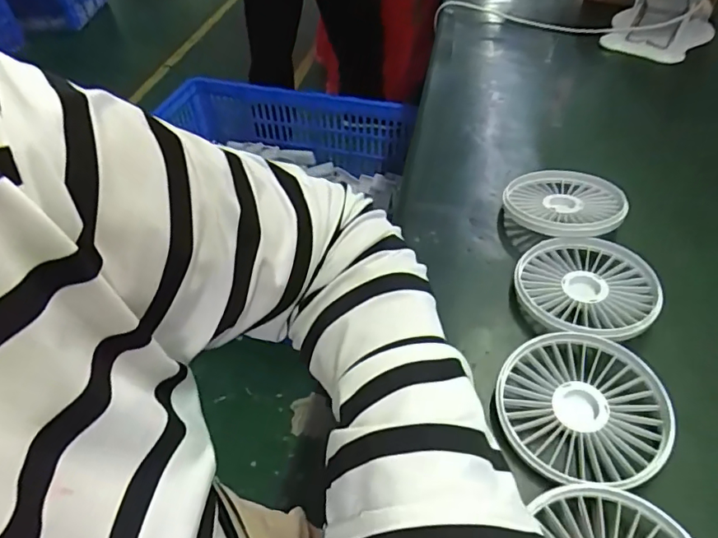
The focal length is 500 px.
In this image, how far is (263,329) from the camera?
29.0 cm

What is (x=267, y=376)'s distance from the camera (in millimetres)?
1103

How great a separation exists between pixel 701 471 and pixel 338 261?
213mm

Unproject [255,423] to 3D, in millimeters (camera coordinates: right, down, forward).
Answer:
(-212, 316, 1029)

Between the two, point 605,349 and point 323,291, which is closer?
point 323,291

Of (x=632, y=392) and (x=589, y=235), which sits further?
(x=589, y=235)

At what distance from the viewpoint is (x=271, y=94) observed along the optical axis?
3.811 ft

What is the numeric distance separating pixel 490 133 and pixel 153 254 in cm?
38.3

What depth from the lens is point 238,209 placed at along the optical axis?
224 millimetres

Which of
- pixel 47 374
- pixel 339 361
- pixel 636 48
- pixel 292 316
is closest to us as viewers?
pixel 47 374

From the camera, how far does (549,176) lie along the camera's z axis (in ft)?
1.401

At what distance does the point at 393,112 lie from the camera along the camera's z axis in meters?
1.174

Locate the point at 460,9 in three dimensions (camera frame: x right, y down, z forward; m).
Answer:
(0.138, -0.353, 0.684)

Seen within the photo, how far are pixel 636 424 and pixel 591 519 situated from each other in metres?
0.060

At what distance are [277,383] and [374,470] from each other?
3.079ft

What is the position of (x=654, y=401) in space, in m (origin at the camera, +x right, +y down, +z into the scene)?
(0.163, 0.073, 0.278)

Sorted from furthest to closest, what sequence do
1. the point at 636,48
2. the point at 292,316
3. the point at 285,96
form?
the point at 285,96
the point at 636,48
the point at 292,316

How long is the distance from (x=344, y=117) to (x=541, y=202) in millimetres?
931

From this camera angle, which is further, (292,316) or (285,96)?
(285,96)

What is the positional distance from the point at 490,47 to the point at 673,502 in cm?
56.3

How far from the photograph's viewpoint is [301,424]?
1091mm

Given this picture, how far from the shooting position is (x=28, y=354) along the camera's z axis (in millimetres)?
162

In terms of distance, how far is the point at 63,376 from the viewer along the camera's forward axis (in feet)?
0.566
